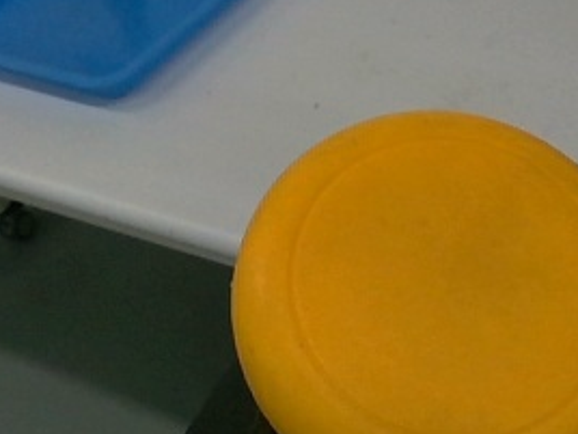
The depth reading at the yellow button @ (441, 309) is 2.9 inches.
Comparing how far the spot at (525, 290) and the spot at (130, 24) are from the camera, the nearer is the spot at (525, 290).
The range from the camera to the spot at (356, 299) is 2.9 inches.
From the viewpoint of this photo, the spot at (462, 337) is 2.8 inches away.
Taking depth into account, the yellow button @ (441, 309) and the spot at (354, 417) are 0.5 inches apart.
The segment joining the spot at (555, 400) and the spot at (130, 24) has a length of 32.4 inches.
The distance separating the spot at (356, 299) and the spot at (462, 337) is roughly 0.4 inches.
